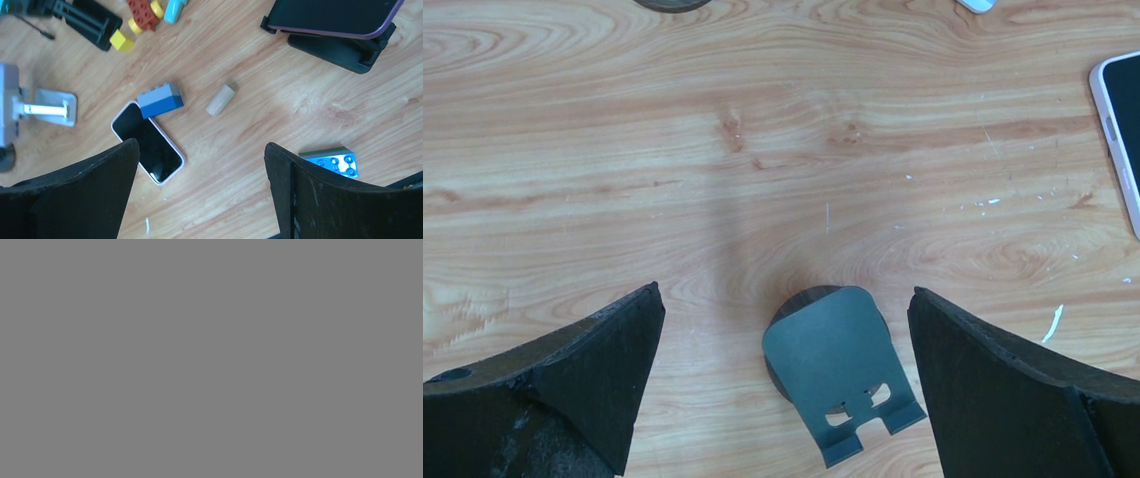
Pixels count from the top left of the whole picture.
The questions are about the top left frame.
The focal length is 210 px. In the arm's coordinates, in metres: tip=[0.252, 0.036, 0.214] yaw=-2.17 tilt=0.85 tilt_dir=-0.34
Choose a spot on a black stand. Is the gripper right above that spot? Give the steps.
Black stand: pixel (334, 47)
Where the gripper would land: (242, 121)
Error right in the image ≈ 0.126 m
Error up in the image ≈ 0.103 m
Image right, in the arm's axes = (cos(yaw), sin(yaw)) = (cos(-2.17), sin(-2.17)) = (-0.564, -0.826)
Image up, in the arm's axes = (-sin(yaw), cos(yaw)) = (0.826, -0.564)
Move = error right * image right + error up * image up = 0.126 * (-0.564, -0.826) + 0.103 * (0.826, -0.564) = (0.014, -0.162) m
Target = tip + move = (0.252, 0.036) + (0.014, -0.162) = (0.266, -0.126) m
Length of the move = sqrt(0.014^2 + (-0.162)^2) = 0.163 m
Lined up (within 0.02 m)? 0.163 >= 0.02, so no
